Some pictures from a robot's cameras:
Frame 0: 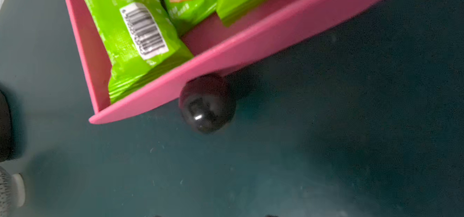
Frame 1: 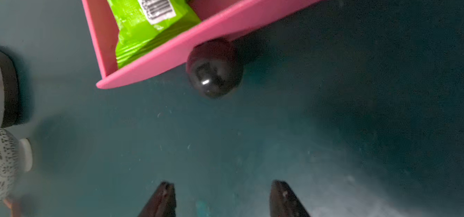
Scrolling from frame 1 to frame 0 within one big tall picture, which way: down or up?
up

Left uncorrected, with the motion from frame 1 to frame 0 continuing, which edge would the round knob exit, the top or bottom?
bottom

